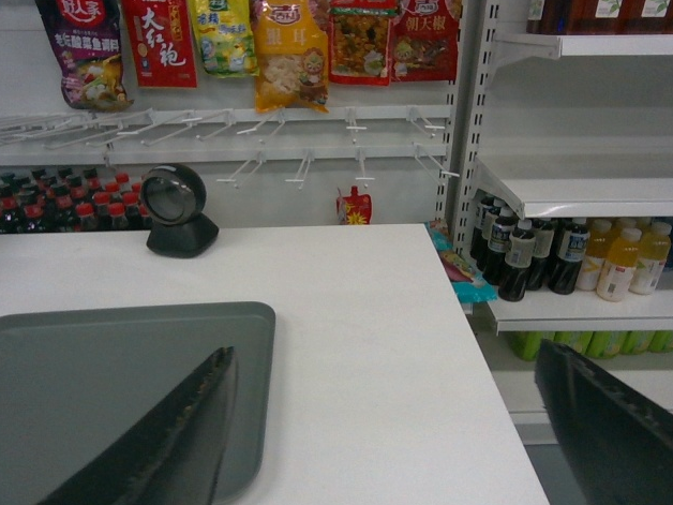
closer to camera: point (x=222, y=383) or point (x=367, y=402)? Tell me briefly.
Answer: Comparing how far point (x=222, y=383) and point (x=367, y=402) are from the camera, the nearer is point (x=222, y=383).
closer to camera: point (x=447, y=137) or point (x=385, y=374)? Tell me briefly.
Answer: Comparing how far point (x=447, y=137) and point (x=385, y=374) are from the camera, the nearer is point (x=385, y=374).
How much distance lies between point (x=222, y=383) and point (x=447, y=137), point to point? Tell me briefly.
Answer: The direct distance between point (x=222, y=383) and point (x=447, y=137) works out to 112.7 cm.
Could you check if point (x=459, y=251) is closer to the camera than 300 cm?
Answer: Yes
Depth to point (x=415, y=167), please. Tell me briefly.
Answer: The camera sees point (x=415, y=167) at a depth of 115.9 cm.
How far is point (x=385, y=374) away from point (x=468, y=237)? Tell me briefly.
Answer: The distance of point (x=385, y=374) from point (x=468, y=237) is about 89.3 cm.
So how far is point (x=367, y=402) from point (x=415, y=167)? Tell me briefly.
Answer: The estimated distance from point (x=415, y=167) to point (x=367, y=402) is 85.7 cm.
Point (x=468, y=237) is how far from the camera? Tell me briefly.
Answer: In this image, the depth of point (x=468, y=237) is roughly 125.2 cm.
